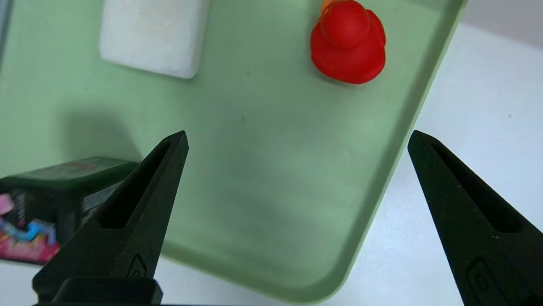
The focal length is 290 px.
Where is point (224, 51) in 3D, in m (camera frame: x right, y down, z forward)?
(-0.033, -0.071, 0.204)

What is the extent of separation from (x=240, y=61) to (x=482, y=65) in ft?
0.558

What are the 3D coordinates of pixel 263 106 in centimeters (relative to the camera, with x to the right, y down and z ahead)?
(-0.6, -3.3, 20.7)

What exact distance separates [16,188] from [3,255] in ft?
0.111

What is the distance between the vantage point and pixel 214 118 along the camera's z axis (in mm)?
209

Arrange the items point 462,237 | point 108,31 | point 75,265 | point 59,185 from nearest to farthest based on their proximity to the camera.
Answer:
point 75,265, point 462,237, point 59,185, point 108,31

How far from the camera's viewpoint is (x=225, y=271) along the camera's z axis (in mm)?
219

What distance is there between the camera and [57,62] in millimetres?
206

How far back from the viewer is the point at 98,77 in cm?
20.7

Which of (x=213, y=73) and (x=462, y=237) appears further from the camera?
(x=213, y=73)

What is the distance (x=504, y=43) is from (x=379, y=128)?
0.104 metres

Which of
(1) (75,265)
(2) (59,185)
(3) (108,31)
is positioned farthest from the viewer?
(3) (108,31)

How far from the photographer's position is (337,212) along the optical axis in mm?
213

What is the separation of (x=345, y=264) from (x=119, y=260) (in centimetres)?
18.1

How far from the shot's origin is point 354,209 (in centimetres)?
21.2

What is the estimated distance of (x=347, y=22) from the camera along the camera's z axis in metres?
0.157

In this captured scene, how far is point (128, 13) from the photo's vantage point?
0.568ft

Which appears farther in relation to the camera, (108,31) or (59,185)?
(108,31)

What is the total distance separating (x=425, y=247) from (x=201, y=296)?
6.81 inches

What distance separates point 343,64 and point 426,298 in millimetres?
184

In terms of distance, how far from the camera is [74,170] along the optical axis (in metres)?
0.170

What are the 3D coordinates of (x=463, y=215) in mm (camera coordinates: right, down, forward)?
(59, 19, 88)

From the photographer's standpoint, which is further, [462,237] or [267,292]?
[267,292]
